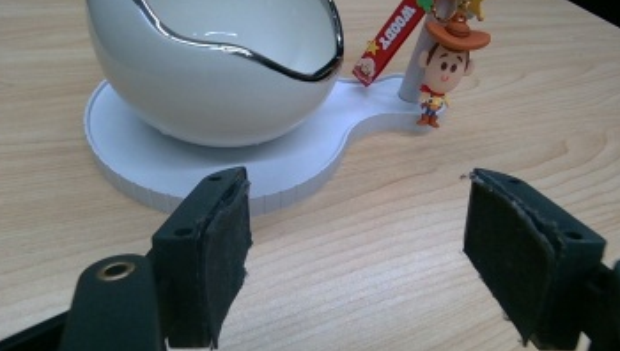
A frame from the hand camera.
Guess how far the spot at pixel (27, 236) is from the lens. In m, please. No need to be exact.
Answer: 0.19 metres
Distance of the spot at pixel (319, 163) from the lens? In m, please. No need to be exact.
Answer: 0.24 metres
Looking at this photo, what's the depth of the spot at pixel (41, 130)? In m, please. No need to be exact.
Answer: 0.24 metres
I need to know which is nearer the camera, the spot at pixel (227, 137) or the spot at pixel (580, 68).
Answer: the spot at pixel (227, 137)
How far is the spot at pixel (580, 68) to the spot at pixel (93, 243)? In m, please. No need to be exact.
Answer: 0.49 metres
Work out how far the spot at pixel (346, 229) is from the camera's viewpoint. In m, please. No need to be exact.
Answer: 0.22 metres
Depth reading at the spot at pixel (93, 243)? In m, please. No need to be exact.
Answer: 0.19 metres
